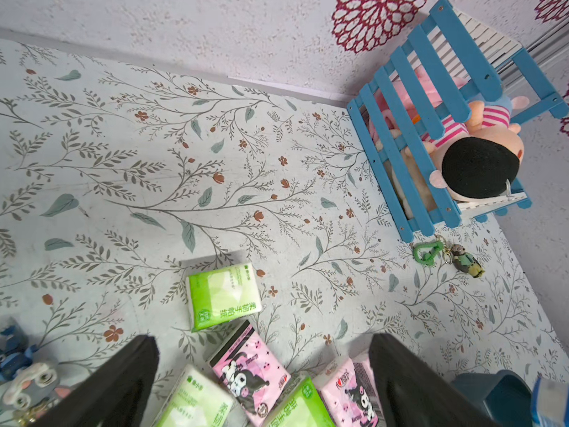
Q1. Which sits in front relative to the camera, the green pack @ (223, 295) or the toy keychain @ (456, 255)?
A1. the green pack

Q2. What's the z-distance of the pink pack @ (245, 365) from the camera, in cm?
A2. roughly 24.7 centimetres

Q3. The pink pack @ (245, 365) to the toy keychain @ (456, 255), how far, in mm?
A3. roughly 466 millimetres

